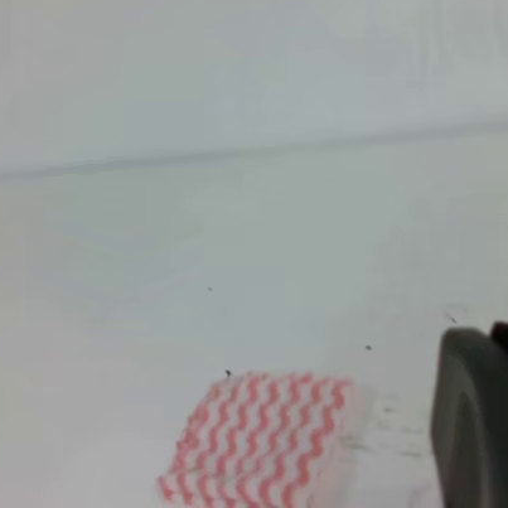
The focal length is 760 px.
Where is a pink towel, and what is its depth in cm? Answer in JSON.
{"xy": [256, 445], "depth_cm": 43.7}
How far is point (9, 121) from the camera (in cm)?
90.6
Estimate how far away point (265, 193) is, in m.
0.71
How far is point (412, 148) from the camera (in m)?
0.71
